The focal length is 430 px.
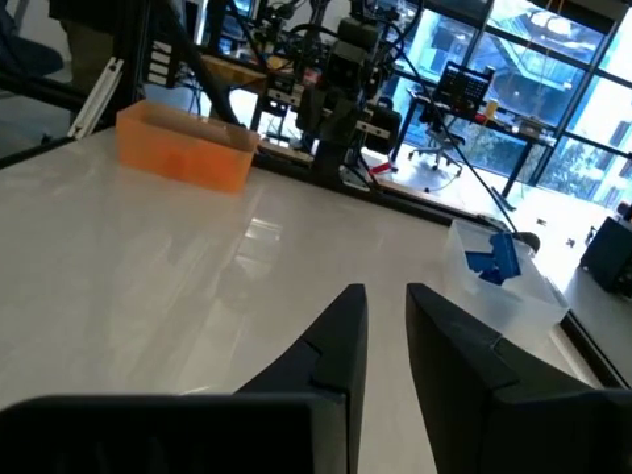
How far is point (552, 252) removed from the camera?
3348 mm

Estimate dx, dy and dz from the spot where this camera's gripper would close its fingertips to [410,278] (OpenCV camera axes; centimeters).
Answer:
(10.4, 3.7, 44.5)

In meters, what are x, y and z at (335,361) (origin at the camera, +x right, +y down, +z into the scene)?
(0.003, 0.019, 0.067)

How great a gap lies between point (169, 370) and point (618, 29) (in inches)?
200.64

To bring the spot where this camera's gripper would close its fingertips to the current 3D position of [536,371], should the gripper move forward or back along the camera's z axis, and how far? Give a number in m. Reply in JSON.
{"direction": "back", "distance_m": 0.047}

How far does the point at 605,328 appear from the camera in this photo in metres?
2.39

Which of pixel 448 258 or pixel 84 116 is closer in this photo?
pixel 448 258

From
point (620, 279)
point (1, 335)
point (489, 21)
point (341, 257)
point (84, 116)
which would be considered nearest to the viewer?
point (1, 335)

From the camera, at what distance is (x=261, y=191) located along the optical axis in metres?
0.67

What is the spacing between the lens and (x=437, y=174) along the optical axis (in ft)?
13.34

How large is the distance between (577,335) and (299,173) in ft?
1.64

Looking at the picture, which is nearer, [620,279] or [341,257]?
[341,257]

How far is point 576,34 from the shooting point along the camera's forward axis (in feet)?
12.78

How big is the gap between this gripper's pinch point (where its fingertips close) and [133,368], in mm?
264

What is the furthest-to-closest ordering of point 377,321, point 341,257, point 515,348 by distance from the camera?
point 341,257 → point 377,321 → point 515,348

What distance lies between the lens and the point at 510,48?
157.62 inches

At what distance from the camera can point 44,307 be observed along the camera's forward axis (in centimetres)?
34.1

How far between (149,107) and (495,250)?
1.859 ft

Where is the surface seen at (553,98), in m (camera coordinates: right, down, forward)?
(2.414, -1.412, 4.109)

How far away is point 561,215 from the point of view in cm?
402.6

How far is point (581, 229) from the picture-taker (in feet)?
12.35

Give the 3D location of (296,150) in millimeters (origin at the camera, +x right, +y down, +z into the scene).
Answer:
(-37, -175, 874)

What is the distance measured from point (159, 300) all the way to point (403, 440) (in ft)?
0.76

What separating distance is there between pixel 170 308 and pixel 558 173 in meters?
4.84

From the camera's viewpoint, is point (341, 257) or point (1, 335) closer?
point (1, 335)

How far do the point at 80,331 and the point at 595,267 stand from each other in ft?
11.76

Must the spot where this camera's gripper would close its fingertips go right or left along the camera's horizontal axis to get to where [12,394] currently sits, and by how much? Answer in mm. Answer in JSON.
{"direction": "left", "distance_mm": 202}
